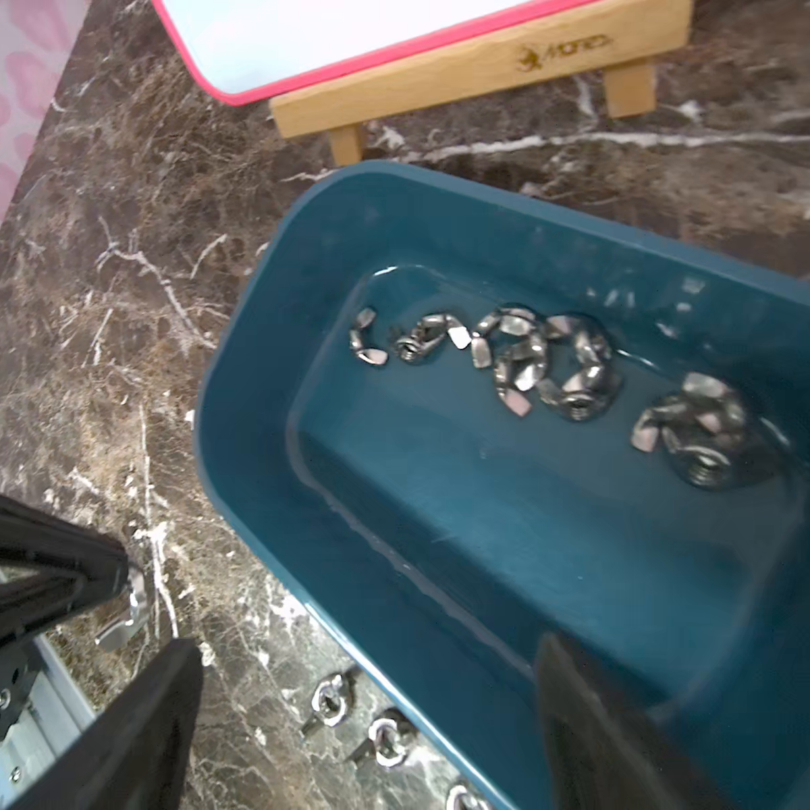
### Relative to the hand, does the box at (524,534) fall on the left or right?
[A] left
[B] right
B

### How much further along its pointing direction must the tool tip go to reach the level of the box at (524,534)?
[A] 0.035m
[B] 0.096m
[C] 0.058m
[D] 0.159m
B

